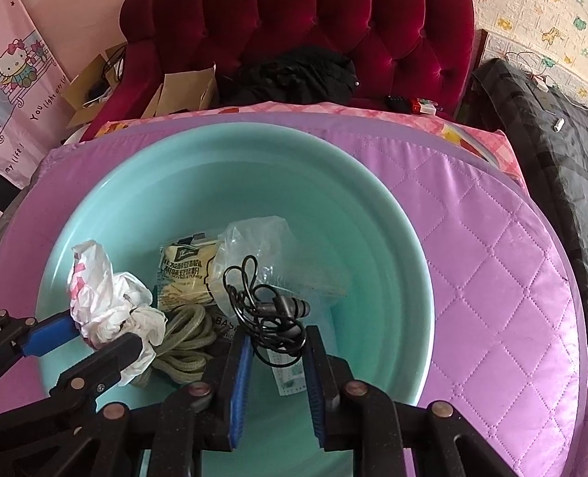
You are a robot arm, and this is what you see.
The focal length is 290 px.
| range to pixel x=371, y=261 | 174 millimetres |
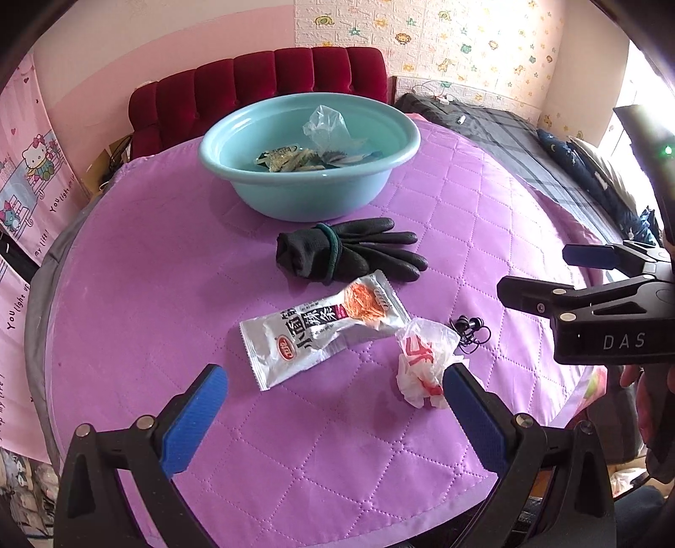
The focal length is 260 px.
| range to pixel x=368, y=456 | 179 millimetres |
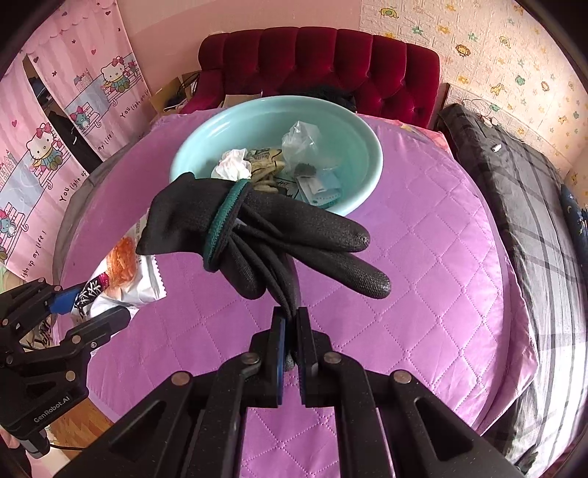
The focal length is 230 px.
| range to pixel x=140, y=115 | 1088 millimetres |
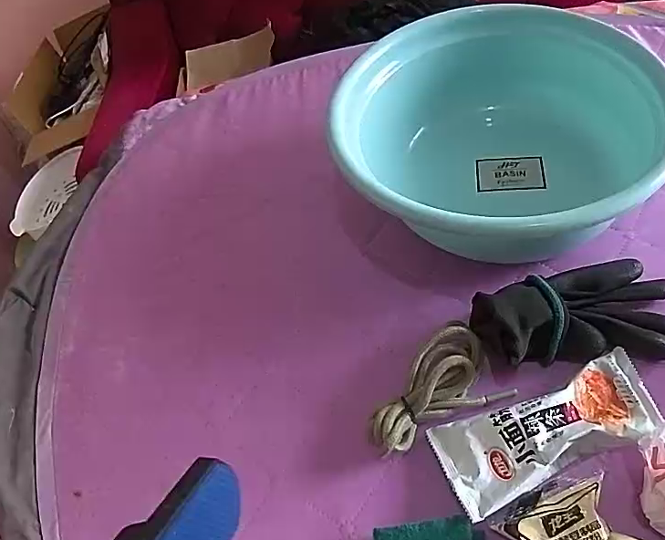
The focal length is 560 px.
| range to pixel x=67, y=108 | 1230 millimetres |
